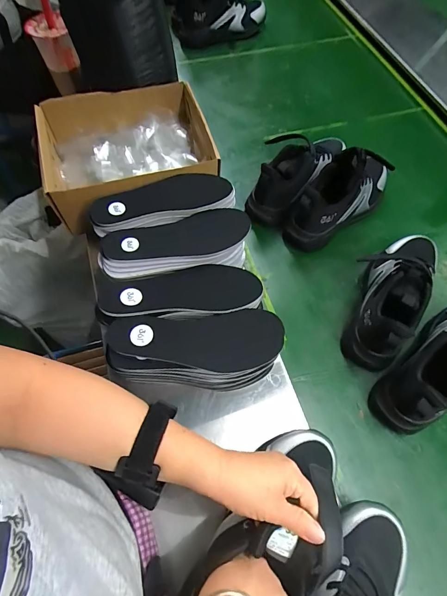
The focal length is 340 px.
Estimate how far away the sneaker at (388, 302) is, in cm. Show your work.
Edges: (414, 235), (367, 370)
True size parallel to the image plane ≈ 21.4 cm
Size in the image = sqrt((414 - 367)^2 + (370 - 235)^2) = 143 px
Depth = focal length * true size / size in the image = 340 * 21.4 / 143 = 50.9 cm
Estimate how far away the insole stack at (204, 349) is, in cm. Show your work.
Edges: (105, 358), (283, 346)
True size parallel to the image plane ≈ 23.1 cm
Size in the image = sqrt((283 - 105)^2 + (358 - 346)^2) = 178 px
Depth = focal length * true size / size in the image = 340 * 23.1 / 178 = 44.1 cm
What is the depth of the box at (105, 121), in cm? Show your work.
Edges: (41, 185), (204, 116)
True size parallel to the image plane ≈ 29.9 cm
Size in the image = sqrt((204 - 41)^2 + (185 - 116)^2) = 177 px
Depth = focal length * true size / size in the image = 340 * 29.9 / 177 = 57.4 cm
